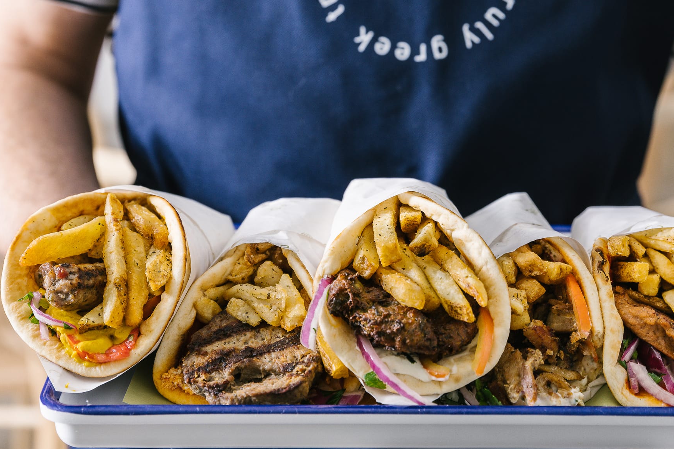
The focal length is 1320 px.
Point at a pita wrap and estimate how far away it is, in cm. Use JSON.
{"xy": [466, 249], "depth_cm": 68.6}
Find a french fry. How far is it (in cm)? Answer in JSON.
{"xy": [113, 264], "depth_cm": 67.9}
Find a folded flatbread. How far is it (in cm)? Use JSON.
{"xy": [97, 279], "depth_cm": 68.0}
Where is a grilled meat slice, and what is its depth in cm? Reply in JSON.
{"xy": [397, 321], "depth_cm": 66.4}
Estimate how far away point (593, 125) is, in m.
0.873
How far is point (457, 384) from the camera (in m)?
0.675
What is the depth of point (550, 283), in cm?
71.4
